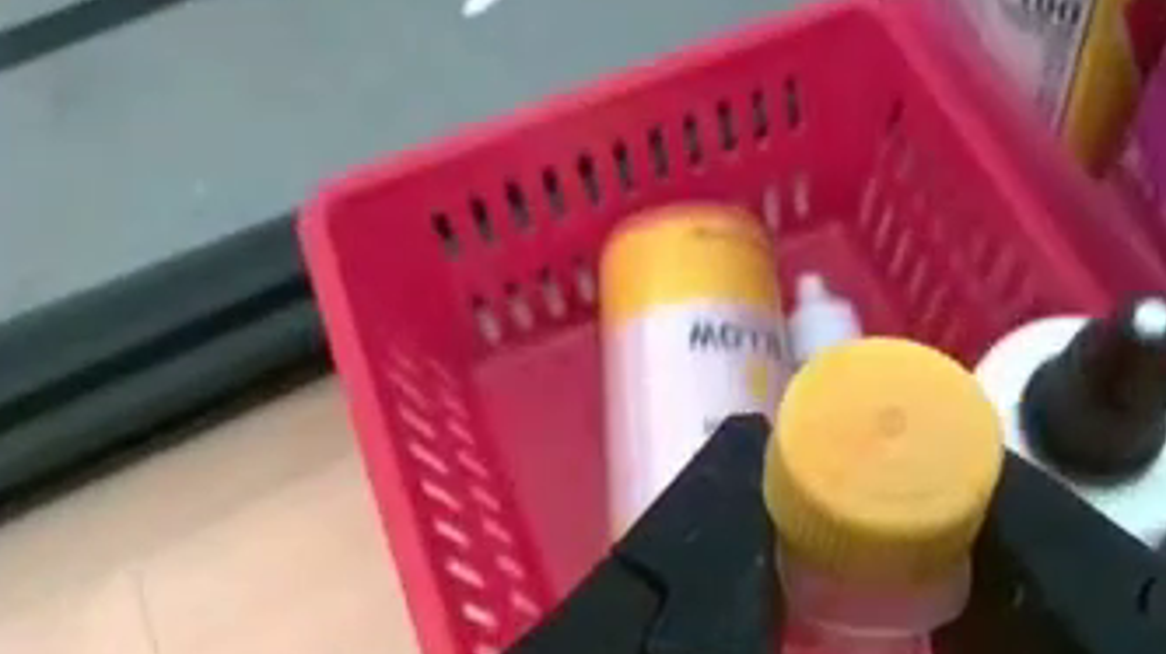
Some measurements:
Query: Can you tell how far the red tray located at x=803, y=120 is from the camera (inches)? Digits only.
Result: 8.7
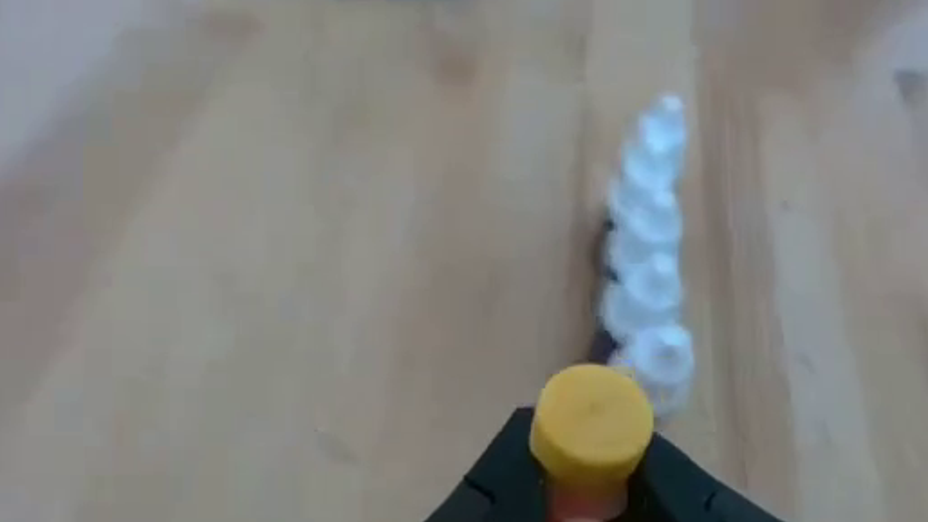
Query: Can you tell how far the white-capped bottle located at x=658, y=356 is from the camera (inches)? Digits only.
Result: 5.1
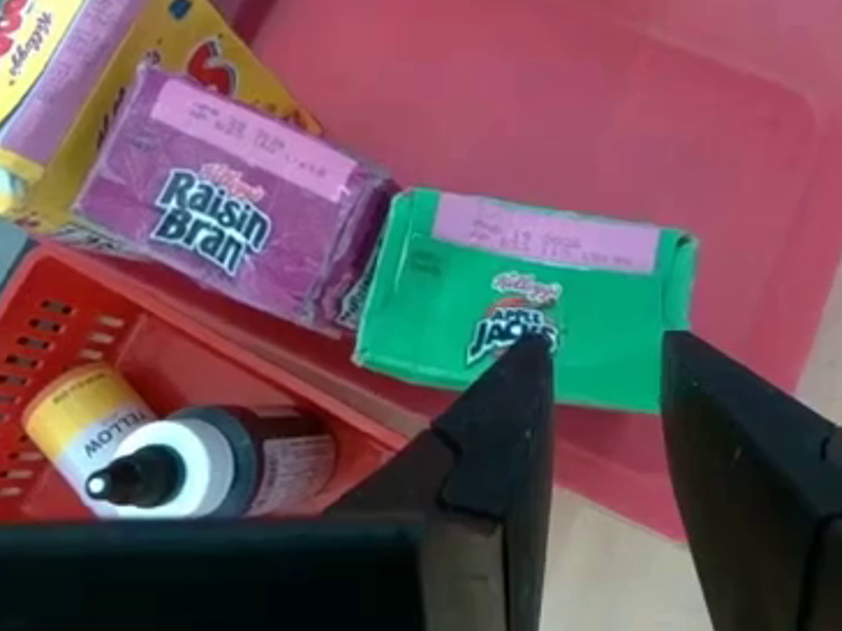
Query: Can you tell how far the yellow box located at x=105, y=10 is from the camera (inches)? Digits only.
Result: 7.3
